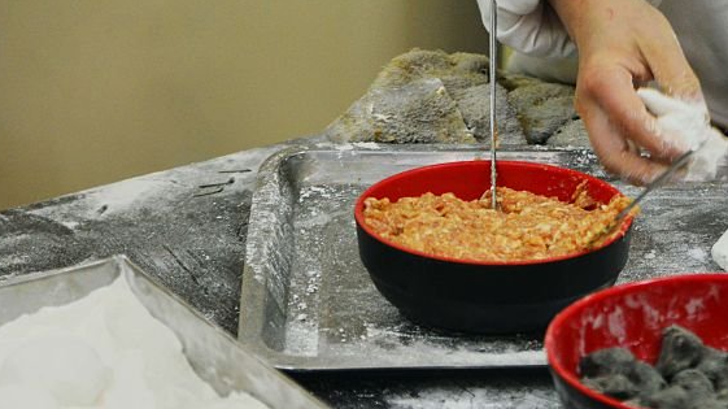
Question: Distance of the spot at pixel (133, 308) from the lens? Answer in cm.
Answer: Its depth is about 118.0 cm.

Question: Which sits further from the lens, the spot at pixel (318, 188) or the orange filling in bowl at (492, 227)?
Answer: The spot at pixel (318, 188) is more distant.

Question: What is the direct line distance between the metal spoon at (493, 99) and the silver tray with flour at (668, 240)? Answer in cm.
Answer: Just about 18.8 cm.

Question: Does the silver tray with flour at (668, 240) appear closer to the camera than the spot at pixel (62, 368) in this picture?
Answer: No

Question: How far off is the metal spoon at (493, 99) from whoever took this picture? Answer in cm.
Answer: It's roughly 135.9 cm from the lens.

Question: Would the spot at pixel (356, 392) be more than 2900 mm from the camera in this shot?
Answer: No

